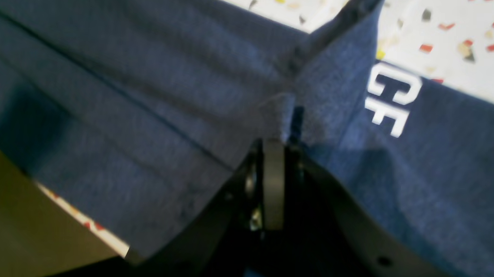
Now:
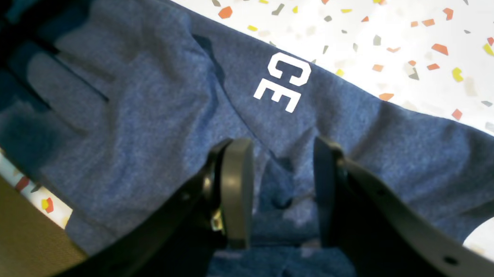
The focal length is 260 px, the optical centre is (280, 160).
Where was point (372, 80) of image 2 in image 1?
[419, 63]
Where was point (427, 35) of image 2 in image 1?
[486, 11]
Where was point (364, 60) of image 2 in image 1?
[410, 39]
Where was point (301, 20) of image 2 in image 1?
out of view
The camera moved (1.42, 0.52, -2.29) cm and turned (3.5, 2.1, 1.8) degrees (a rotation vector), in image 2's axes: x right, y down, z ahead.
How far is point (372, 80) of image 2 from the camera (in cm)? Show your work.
In image 1: (419, 63)
Lens distortion: small
Corrected for the turn = (419, 63) rotated by (-3.5, -2.1, -1.8) degrees = (402, 78)
Parallax in x = 402 - 372 = 30 px
Pixels from centre = 402 - 280 = 122 px
Depth = (focal length * move right - pixels from centre * move ahead) / parallax = (260 * 1.42 - 122 * (-2.29)) / 30 = (369.2 - (-279.38)) / 30 = 648.58 / 30 = 21.6 cm
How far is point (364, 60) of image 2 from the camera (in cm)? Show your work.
In image 1: (410, 39)
Lens distortion: small
Corrected for the turn = (410, 39) rotated by (-3.5, -2.1, -1.8) degrees = (392, 56)
Parallax in x = 392 - 364 = 28 px
Pixels from centre = 392 - 280 = 112 px
Depth = (focal length * move right - pixels from centre * move ahead) / parallax = (260 * 1.42 - 112 * (-2.29)) / 28 = (369.2 - (-256.48)) / 28 = 625.68 / 28 = 22.3 cm
